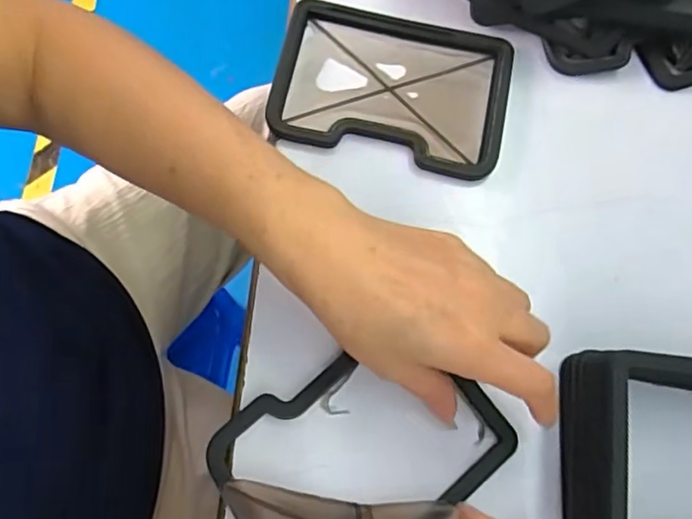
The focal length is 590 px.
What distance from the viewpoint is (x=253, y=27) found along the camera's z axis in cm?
170.4

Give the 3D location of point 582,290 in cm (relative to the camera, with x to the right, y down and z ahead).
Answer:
(14.0, 1.8, 37.2)

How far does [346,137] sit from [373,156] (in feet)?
0.069

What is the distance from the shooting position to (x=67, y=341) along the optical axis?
0.327m

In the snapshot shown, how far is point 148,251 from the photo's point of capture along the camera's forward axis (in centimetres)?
54.5

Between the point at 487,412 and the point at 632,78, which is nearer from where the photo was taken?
the point at 487,412

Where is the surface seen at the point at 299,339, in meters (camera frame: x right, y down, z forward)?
(-0.027, 0.045, 0.334)

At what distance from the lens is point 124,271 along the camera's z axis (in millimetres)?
532

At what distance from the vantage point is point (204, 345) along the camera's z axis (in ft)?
2.003

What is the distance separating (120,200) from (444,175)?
0.314 m

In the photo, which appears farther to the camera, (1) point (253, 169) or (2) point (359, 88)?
(2) point (359, 88)

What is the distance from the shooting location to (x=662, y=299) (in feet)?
1.207

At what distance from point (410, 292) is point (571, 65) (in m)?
0.232

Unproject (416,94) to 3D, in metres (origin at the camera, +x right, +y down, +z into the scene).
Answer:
(0.045, -0.109, 0.394)

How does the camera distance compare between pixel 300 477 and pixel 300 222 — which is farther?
pixel 300 477

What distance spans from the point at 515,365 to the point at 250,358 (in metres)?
0.140

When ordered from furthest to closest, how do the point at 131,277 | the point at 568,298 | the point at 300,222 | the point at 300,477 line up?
1. the point at 131,277
2. the point at 568,298
3. the point at 300,477
4. the point at 300,222

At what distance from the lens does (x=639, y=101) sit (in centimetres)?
40.5

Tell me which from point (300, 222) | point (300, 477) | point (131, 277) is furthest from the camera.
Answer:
point (131, 277)

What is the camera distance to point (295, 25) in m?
0.396

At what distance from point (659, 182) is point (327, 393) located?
0.803 feet

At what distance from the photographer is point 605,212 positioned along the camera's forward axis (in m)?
0.381

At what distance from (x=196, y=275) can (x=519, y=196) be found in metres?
0.321
